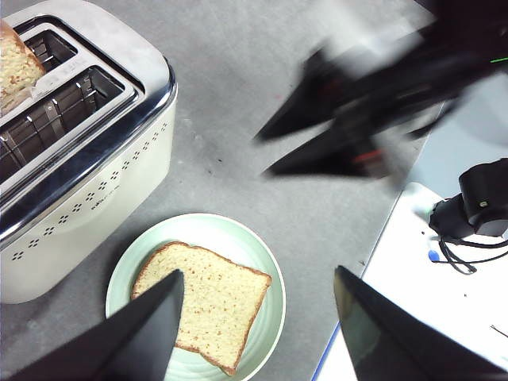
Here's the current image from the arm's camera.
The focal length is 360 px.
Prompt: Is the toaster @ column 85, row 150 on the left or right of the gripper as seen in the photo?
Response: Left

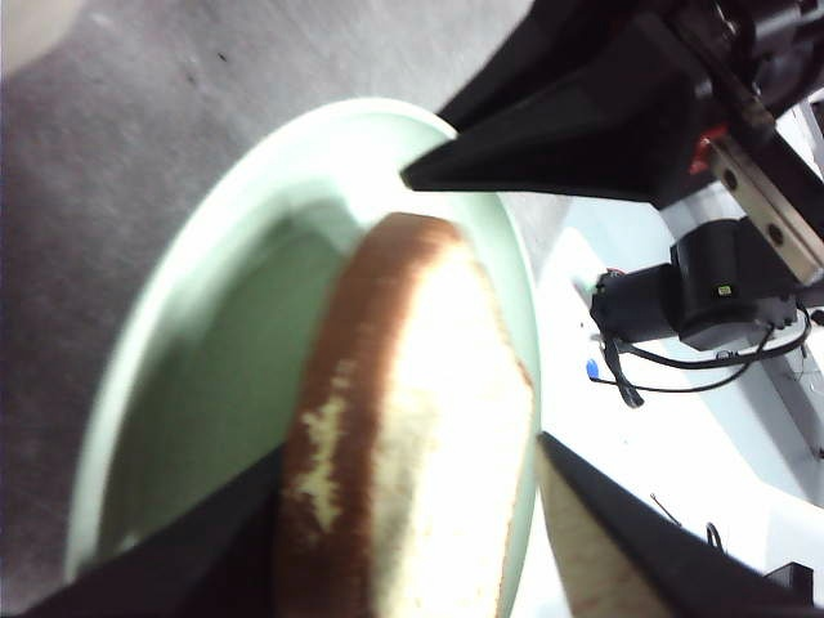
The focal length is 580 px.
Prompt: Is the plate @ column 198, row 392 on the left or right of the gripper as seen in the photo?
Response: Left

